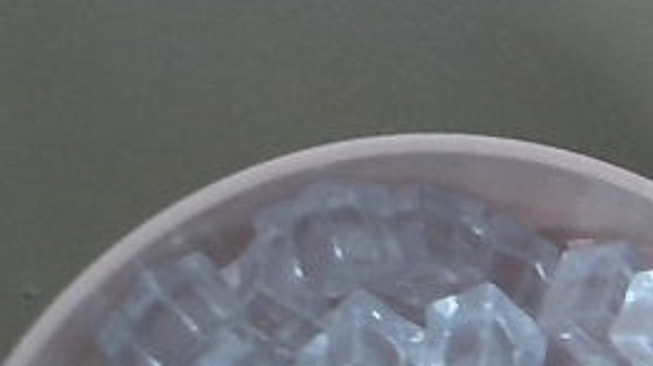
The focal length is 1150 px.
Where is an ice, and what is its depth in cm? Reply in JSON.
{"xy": [482, 349], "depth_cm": 25.5}
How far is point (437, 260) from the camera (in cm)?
26.1
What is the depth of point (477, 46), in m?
0.321
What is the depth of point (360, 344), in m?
0.257
